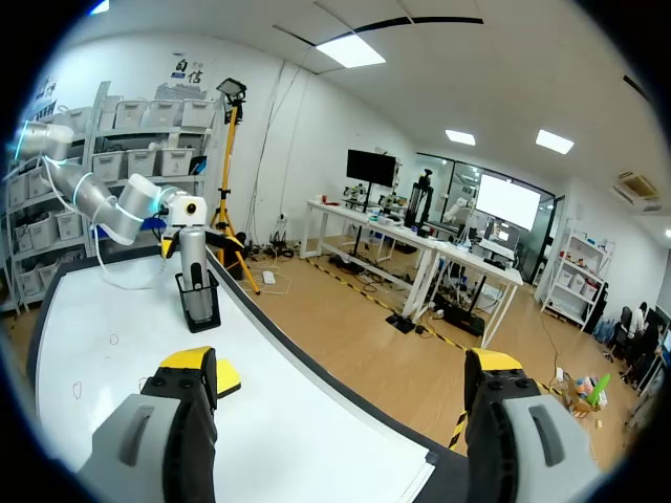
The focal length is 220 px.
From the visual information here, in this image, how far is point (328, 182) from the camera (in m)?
3.423

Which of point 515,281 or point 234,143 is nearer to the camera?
point 515,281

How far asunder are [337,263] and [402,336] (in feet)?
4.726

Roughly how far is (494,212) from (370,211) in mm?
1383

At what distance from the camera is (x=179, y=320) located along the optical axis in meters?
0.359

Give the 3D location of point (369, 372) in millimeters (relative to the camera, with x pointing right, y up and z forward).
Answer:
(186, -750, 1284)

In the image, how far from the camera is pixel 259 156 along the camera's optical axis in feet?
7.819

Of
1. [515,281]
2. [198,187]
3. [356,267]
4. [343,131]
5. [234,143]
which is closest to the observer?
[515,281]

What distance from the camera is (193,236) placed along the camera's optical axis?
319 mm

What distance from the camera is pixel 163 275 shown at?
0.483 m

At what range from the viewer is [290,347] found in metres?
0.393

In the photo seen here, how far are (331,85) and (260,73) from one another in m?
1.230

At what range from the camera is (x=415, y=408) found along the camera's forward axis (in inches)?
40.64

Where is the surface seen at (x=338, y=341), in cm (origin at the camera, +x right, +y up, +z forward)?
(-2.0, -61.5, 152.8)

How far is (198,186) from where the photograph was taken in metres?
1.824

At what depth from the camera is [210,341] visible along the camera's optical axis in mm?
341

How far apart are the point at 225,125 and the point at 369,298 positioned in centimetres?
243.9

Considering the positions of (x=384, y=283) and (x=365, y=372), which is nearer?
(x=365, y=372)

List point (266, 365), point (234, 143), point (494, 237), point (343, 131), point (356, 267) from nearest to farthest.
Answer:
point (266, 365) → point (494, 237) → point (234, 143) → point (356, 267) → point (343, 131)

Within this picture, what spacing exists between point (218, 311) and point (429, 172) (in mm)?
4459

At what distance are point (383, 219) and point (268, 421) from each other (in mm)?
1897

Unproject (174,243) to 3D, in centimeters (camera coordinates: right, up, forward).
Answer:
(-30.9, 2.4, 32.6)
